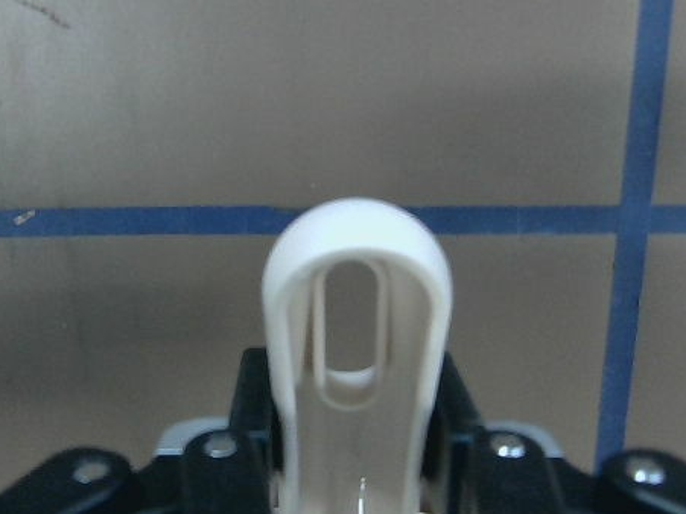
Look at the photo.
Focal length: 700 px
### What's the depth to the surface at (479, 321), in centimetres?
Estimated at 24.3 centimetres.

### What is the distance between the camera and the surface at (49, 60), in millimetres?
220 millimetres or so.

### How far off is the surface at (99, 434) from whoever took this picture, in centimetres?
Close to 25.4 centimetres.

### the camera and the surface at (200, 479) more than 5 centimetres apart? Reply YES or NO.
YES

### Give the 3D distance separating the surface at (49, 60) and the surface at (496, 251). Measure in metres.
approx 0.159 metres

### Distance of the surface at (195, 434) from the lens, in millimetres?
112 millimetres or so.

